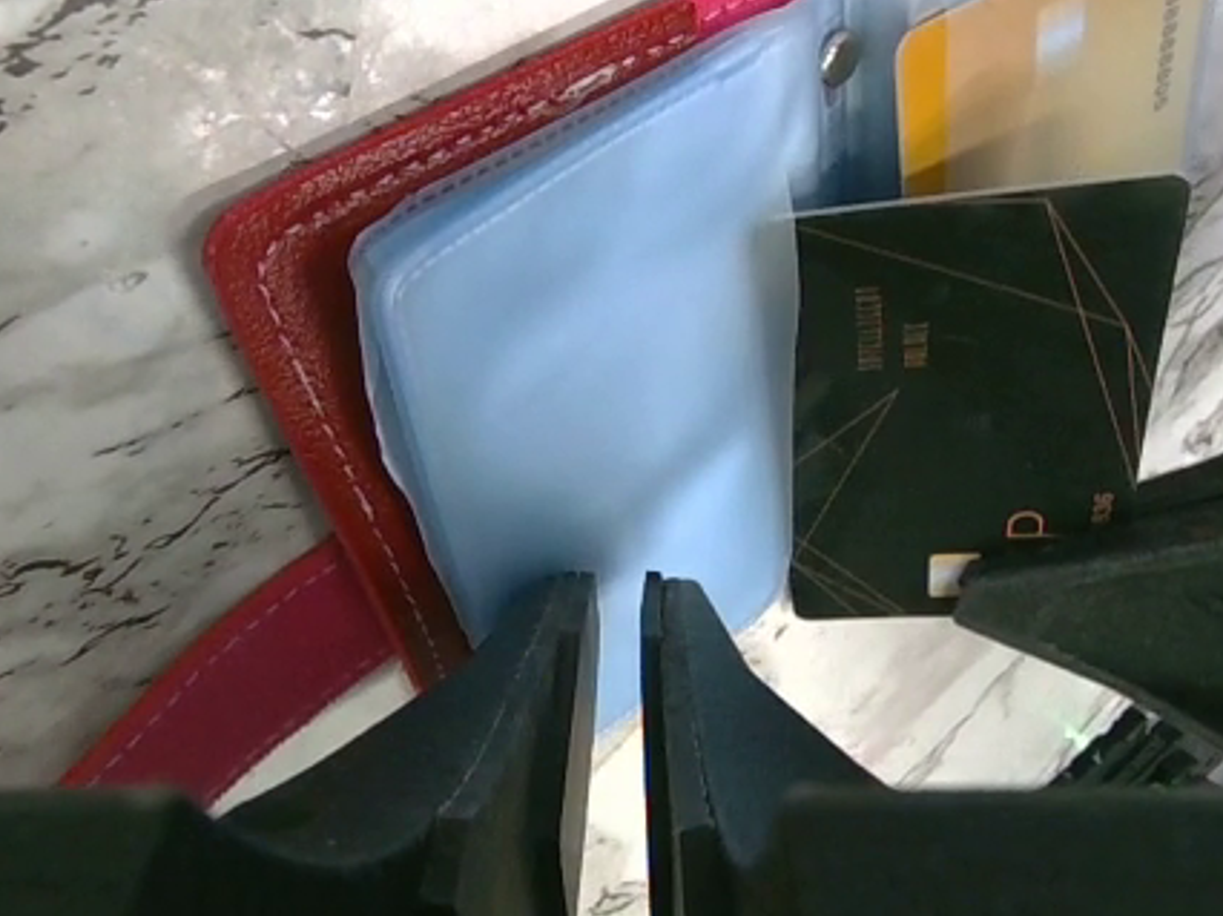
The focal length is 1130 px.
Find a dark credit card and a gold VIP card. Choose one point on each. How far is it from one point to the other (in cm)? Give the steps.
Dark credit card: pixel (980, 331), depth ≈ 15.9 cm
Gold VIP card: pixel (1055, 78), depth ≈ 14.7 cm
Difference across the image ≈ 3.3 cm
Depth difference = 15.9 - 14.7 = 1.2 cm
Distance = sqrt(difference across the image^2 + depth difference^2) = sqrt(3.3^2 + 1.2^2) = 3.5 cm
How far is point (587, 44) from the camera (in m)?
0.12
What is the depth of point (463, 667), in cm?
10.8
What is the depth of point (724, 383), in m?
0.15
